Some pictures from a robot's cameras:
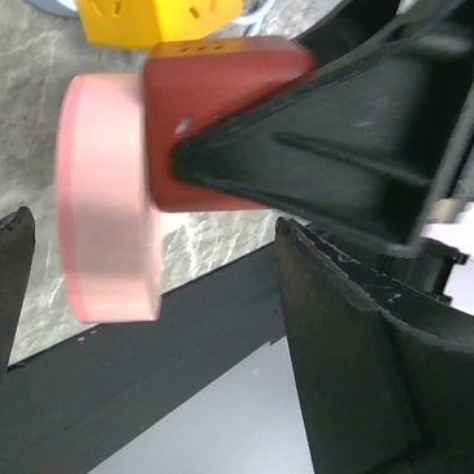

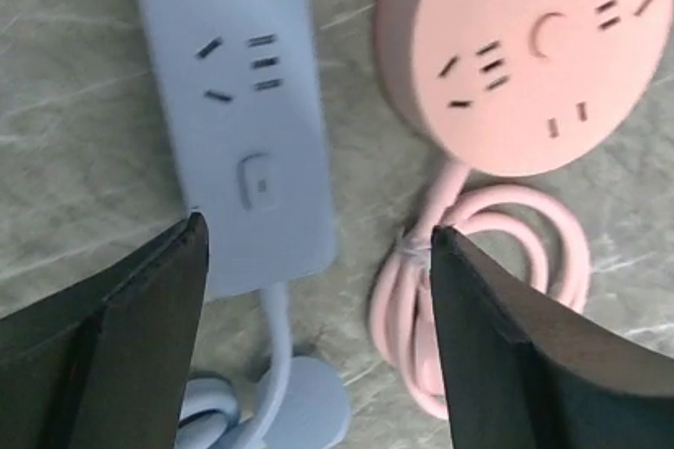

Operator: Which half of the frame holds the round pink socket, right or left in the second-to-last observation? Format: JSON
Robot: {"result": "left"}
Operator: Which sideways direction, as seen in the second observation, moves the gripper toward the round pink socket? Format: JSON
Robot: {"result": "right"}
